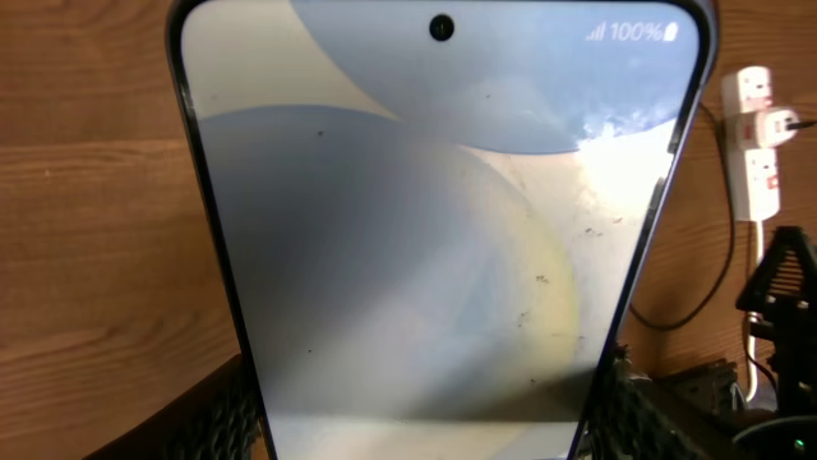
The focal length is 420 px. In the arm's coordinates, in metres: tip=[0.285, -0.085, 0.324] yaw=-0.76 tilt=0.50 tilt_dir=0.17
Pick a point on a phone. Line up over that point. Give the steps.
Phone: pixel (438, 139)
Where the gripper would land: (405, 377)
Error right in the picture ≈ -0.004 m
Error up in the picture ≈ 0.050 m
Picture right, in the arm's axes = (cos(yaw), sin(yaw)) = (cos(-0.76), sin(-0.76)) = (0.725, -0.689)
Picture up, in the arm's axes = (-sin(yaw), cos(yaw)) = (0.689, 0.725)
Move = error right · picture right + error up · picture up = -0.004 · (0.725, -0.689) + 0.050 · (0.689, 0.725) = (0.032, 0.039) m
Goal = tip + move = (0.285, -0.085) + (0.032, 0.039) = (0.317, -0.046) m
Length of the move = √(0.032² + 0.039²) = 0.050 m
Already lined up (within 0.02 m)? 0.050 ≥ 0.02, so no
